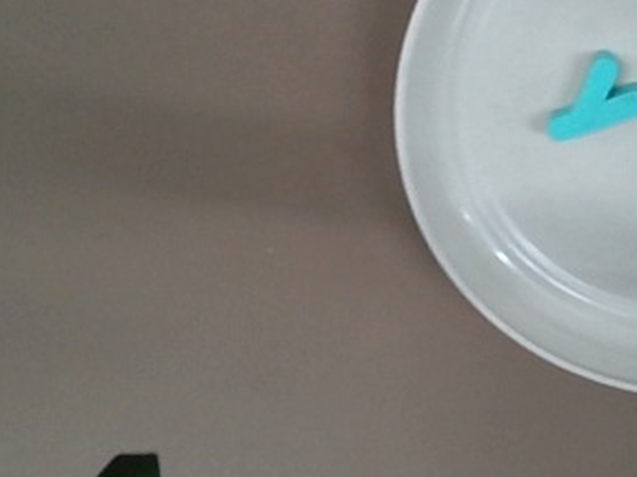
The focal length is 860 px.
What distance is there between the spot at pixel (294, 336) and the spot at pixel (582, 174), in cm?
13.7 cm

Between the spot at pixel (107, 415) and the spot at pixel (569, 458), what's the distance, in cm?
20.1 cm

How far is the spot at pixel (516, 260) away from the spot at pixel (271, 371), in cm?
12.1 cm

